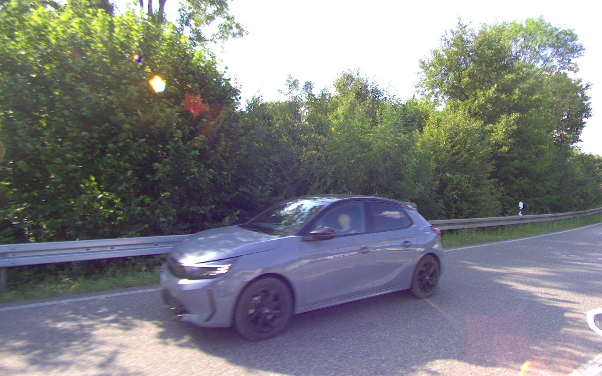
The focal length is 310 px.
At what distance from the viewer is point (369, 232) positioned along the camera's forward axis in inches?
147

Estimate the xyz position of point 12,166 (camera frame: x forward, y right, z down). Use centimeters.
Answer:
(543, -512, -41)

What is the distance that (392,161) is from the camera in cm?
1002

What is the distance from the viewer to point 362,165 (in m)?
9.30

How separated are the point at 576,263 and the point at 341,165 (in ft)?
18.9

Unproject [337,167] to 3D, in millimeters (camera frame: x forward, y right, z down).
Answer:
(8994, 988, -635)

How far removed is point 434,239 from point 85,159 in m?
6.08

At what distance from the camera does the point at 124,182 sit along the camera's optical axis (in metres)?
5.92

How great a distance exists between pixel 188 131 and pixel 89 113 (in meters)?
1.81

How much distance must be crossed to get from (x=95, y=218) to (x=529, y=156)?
22.3 metres

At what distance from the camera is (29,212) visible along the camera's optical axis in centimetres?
610

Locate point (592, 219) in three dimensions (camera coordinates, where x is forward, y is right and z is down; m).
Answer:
(17.60, 16.48, 1.61)

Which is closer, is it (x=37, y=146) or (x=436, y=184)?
(x=37, y=146)

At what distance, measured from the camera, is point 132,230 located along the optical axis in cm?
612

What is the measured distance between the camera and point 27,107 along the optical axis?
5.39m

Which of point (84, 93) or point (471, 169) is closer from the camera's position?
point (84, 93)

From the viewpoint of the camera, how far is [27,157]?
5571 mm

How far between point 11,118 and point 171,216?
10.7 feet

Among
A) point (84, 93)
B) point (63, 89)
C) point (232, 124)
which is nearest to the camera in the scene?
point (84, 93)

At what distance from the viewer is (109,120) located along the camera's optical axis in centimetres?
564

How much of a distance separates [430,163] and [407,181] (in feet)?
3.56

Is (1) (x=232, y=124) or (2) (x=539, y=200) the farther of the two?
(2) (x=539, y=200)

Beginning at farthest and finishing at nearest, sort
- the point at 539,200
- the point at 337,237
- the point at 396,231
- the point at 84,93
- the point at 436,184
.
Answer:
the point at 539,200, the point at 436,184, the point at 84,93, the point at 396,231, the point at 337,237
